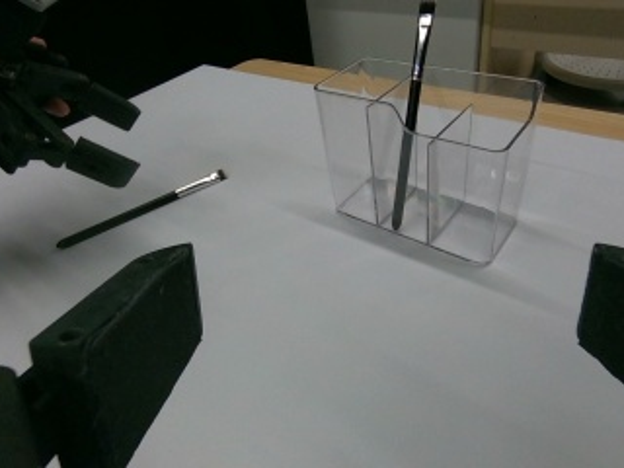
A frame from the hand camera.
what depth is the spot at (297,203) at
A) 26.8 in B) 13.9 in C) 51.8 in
B
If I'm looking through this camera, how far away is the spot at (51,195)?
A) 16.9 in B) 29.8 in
A
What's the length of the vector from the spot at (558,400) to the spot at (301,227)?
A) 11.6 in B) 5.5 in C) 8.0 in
C
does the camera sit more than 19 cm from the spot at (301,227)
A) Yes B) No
A
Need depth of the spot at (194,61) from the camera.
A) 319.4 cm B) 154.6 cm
B
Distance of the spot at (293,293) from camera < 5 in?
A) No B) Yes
A
